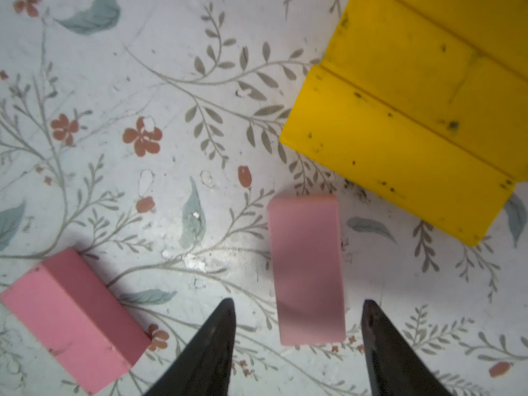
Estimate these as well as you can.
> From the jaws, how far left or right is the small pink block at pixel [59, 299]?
About 10.6 cm to the left.
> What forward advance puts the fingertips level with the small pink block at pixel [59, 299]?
0.8 cm from the fingertips.
